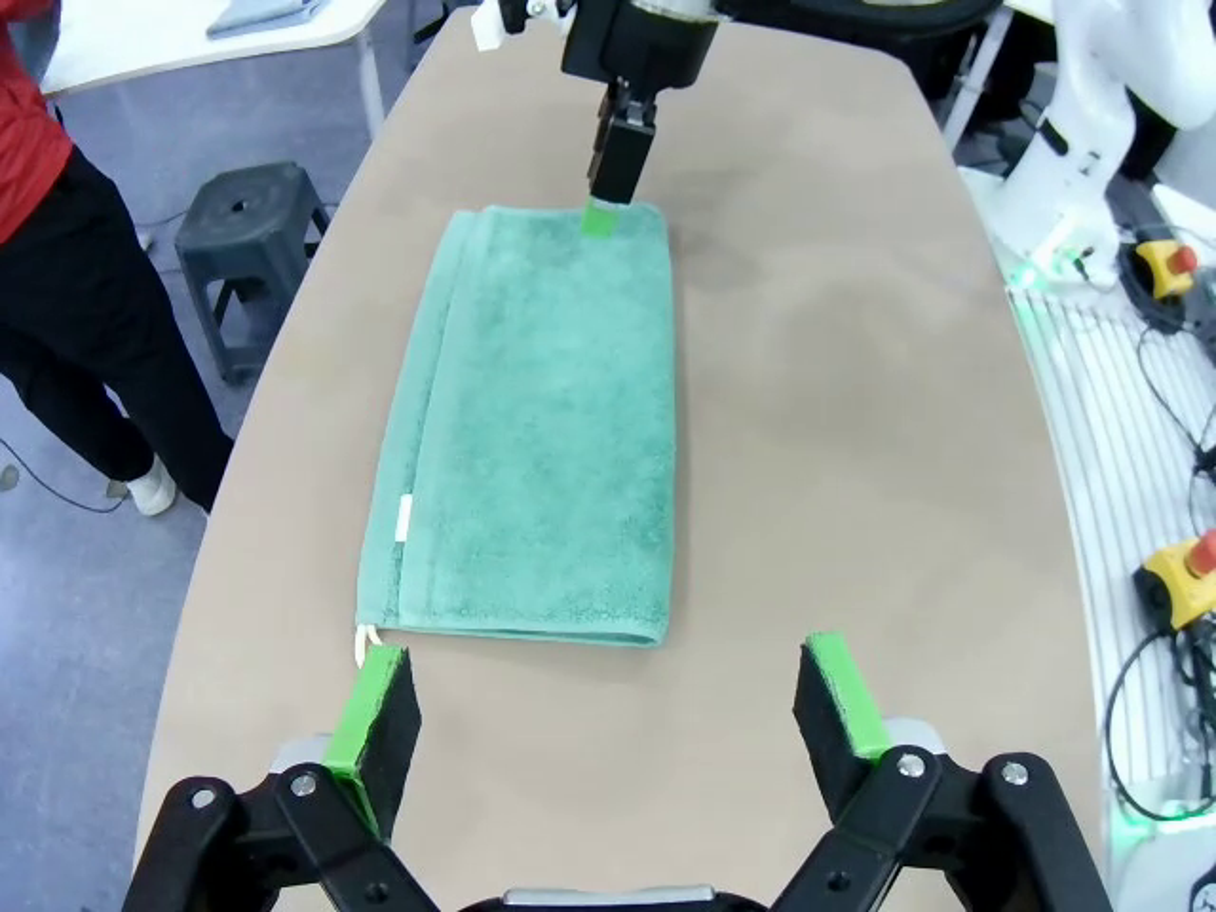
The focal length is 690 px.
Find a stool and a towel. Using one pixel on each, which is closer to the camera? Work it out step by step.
Stool: pixel (257, 211), depth ≈ 120.1 cm
Towel: pixel (542, 428), depth ≈ 44.1 cm
Comparison: 44.1 < 120.1
Answer: towel
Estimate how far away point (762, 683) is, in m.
0.370
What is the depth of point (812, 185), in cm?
58.6
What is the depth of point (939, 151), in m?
0.644
